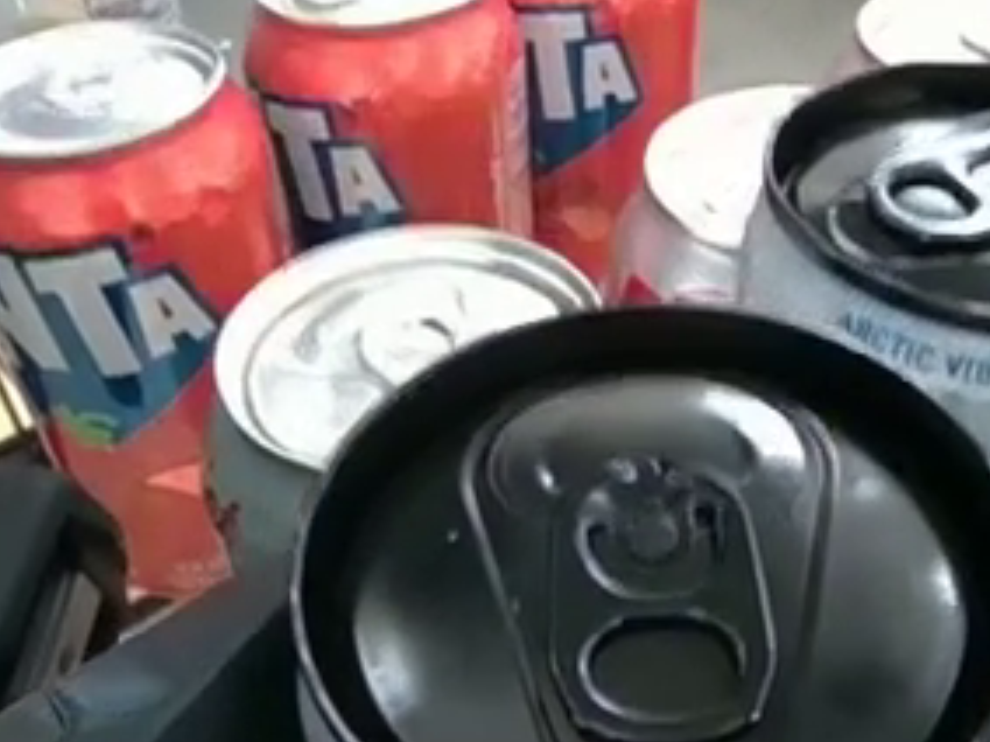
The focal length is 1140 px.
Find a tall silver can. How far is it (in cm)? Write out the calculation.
Pixel: (400, 295)
Edges: (207, 469), (500, 236)
Size in pixels = √((500 − 207)² + (469 − 236)²) = 374 px
Actual size ≈ 5.6 cm
Distance = focal length × actual size / size in pixels = 1140 × 5.6 / 374 = 17.1 cm
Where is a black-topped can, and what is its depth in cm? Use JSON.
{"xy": [662, 561], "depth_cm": 8.2}
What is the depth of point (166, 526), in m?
0.25
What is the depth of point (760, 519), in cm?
8.6
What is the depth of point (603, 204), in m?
0.31
